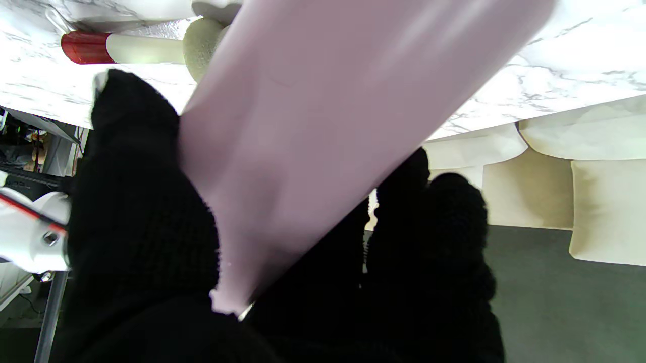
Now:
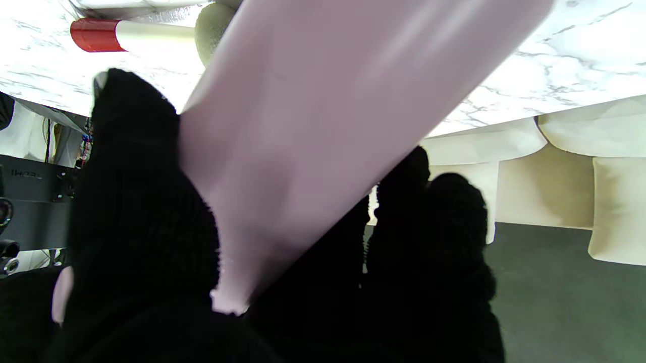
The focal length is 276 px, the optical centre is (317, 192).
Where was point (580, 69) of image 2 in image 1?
[551, 78]
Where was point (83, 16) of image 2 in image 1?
[73, 29]
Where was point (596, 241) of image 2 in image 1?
[577, 241]
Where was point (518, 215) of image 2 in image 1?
[502, 217]
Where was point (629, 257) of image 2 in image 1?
[607, 256]
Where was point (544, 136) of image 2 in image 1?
[525, 141]
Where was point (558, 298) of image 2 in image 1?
[542, 297]
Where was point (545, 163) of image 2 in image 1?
[527, 166]
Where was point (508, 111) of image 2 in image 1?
[488, 118]
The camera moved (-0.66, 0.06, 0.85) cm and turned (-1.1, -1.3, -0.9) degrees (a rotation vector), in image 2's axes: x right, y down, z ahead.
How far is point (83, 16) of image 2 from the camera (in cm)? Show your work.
Match in image 1: (73, 29)
Lens distortion: small
Corrected for the turn = (73, 29) rotated by (1.1, 1.3, 0.9) degrees = (84, 21)
Parallax in y = 21 - 16 = 5 px, too small to triangulate
Estimated depth ≈ 29.5 cm
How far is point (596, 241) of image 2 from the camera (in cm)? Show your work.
Match in image 1: (577, 241)
Lens distortion: small
Corrected for the turn = (577, 241) rotated by (1.1, 1.3, 0.9) degrees = (587, 241)
Parallax in x = 587 - 596 = -9 px, too small to triangulate
Estimated depth ≈ 38.1 cm
